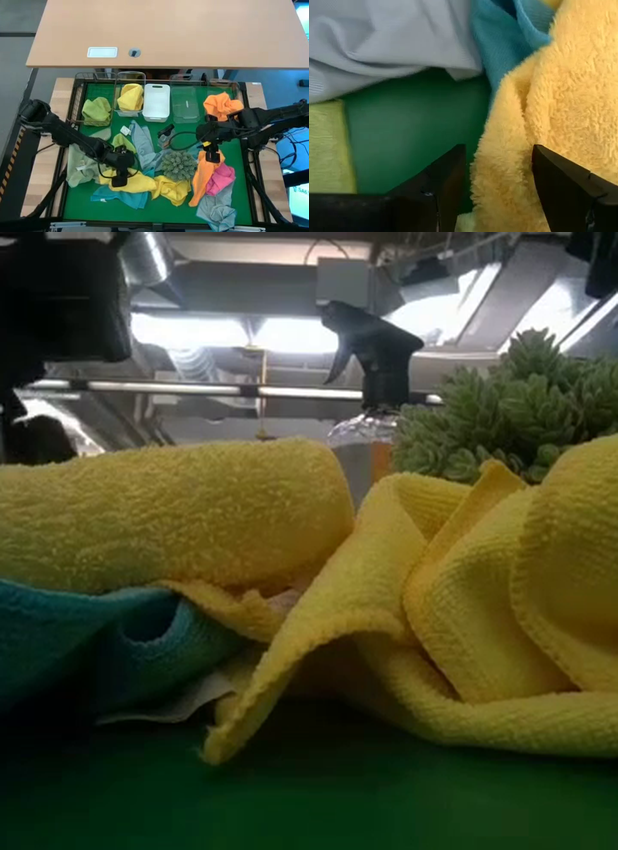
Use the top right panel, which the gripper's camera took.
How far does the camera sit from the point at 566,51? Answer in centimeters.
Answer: 11.2
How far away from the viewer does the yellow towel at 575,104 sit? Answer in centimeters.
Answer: 11.0
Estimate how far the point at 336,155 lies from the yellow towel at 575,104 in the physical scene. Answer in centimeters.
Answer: 14.6
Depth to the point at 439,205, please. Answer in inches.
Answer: 2.4
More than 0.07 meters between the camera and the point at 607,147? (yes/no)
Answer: yes
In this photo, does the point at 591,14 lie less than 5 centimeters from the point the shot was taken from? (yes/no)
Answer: no
